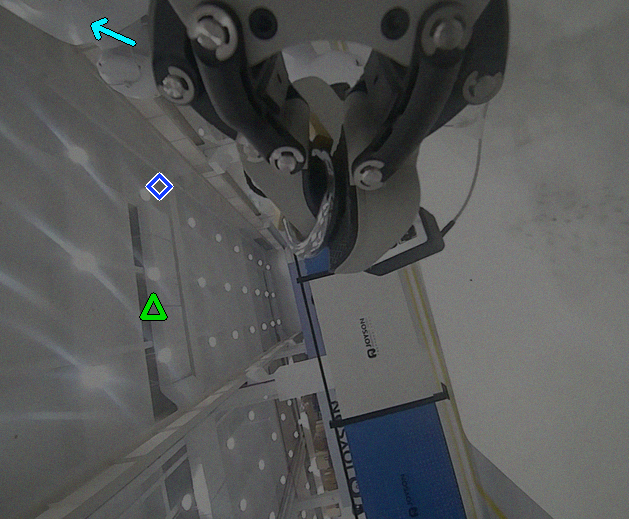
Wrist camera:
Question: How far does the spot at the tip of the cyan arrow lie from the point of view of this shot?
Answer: About 0.41 meters

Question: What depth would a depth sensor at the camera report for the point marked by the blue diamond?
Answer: About 7.39 meters

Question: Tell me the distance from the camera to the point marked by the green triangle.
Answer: About 6.75 meters

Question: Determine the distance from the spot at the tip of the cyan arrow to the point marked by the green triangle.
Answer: About 7.19 meters

